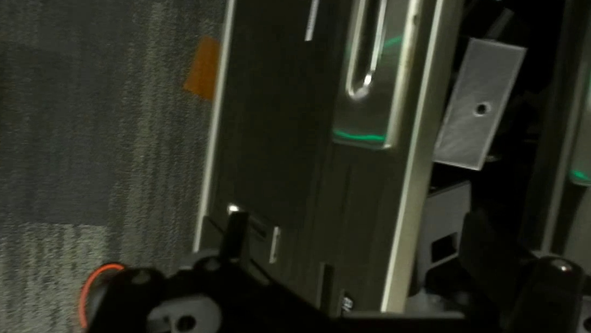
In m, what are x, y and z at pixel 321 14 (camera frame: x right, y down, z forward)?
(0.029, -0.172, 0.452)

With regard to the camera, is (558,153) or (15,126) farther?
(15,126)

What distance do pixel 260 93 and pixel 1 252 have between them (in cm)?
63.2

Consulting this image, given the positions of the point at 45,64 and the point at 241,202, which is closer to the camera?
the point at 241,202

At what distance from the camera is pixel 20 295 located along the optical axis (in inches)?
31.64

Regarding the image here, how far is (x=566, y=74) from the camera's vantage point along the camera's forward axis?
229mm

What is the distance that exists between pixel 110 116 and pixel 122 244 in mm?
287

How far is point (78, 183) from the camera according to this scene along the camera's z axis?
82.1 cm

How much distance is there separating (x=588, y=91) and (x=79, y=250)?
2.986ft

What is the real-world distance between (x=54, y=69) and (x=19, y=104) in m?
0.094

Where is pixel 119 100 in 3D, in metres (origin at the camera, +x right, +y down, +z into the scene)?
(-0.373, -0.140, 0.832)

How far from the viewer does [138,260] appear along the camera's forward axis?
0.904 metres

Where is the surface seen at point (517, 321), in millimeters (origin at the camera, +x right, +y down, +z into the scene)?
(48, 33, 87)

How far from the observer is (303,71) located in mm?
477

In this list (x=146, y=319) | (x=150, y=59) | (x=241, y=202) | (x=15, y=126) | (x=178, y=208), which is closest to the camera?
(x=146, y=319)

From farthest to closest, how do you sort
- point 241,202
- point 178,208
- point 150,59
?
point 178,208
point 150,59
point 241,202

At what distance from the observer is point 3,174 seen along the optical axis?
0.755 m

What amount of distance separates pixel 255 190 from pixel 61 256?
53.6cm

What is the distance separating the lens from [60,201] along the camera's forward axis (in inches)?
31.87

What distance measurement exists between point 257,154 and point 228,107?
0.562 ft

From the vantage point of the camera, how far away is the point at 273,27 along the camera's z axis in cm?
58.0

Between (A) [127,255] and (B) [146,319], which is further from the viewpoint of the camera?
(A) [127,255]

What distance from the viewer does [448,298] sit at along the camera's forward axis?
0.296 m
